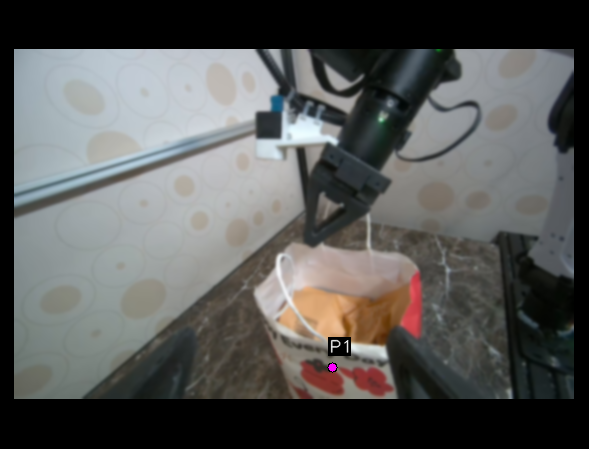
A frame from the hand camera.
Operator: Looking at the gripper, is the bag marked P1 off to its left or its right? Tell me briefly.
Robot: My answer: right.
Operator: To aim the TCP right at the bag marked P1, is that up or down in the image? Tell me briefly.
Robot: Move down in the image.
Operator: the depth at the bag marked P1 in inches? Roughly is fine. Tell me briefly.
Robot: The depth is 9 inches.
